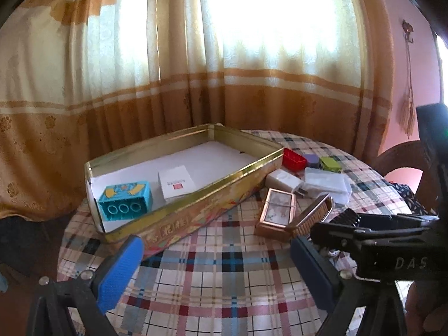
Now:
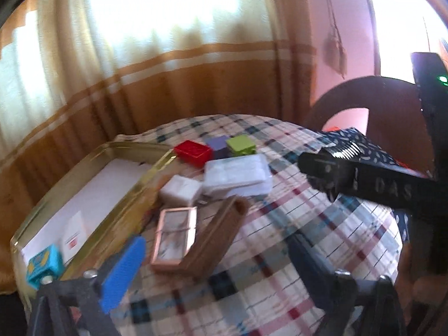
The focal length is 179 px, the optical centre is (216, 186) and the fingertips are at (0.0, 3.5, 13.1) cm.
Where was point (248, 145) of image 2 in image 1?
[337, 166]
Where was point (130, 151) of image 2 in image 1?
[234, 139]
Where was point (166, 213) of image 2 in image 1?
[272, 192]
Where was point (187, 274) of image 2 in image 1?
[285, 240]
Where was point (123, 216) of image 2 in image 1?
[240, 181]
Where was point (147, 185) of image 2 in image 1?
[262, 167]
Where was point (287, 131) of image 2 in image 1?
[361, 168]
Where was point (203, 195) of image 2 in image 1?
[301, 189]
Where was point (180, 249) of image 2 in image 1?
[286, 218]
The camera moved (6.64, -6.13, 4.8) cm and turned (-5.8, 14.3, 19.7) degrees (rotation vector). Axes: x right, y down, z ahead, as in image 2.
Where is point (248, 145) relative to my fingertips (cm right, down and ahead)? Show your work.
In image 1: (337, 166)
Lens distortion: too large to triangulate
Depth ≈ 23.9 cm
Right of the camera ≈ 4.4 cm
Down from the camera ≈ -5.6 cm
Offset = (right, down, depth) − fingertips = (4.4, -5.6, 23.9) − (0.0, 3.5, 13.1) = (4.4, -9.1, 10.8) cm
Between the fingers? no
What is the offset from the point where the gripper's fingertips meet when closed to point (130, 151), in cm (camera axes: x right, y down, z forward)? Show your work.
In image 1: (234, 139)
Lens distortion: too large to triangulate
Depth ≈ 29.0 cm
Right of the camera ≈ -15.3 cm
Down from the camera ≈ -6.3 cm
Offset = (right, down, depth) − fingertips = (-15.3, -6.3, 29.0) − (0.0, 3.5, 13.1) = (-15.3, -9.8, 15.9) cm
Between the fingers? no
